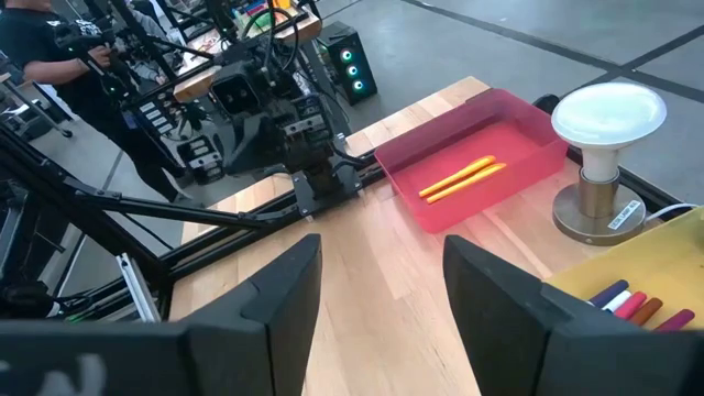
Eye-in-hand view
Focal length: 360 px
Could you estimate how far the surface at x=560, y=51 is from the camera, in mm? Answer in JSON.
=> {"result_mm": 2324}
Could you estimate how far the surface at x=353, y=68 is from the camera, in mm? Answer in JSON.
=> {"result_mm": 2676}
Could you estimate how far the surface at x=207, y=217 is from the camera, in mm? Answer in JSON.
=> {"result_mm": 679}
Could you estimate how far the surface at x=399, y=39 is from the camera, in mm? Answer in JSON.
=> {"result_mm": 3451}
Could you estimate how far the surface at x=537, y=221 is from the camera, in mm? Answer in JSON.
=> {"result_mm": 490}
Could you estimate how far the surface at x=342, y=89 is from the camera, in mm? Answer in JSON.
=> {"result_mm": 2830}
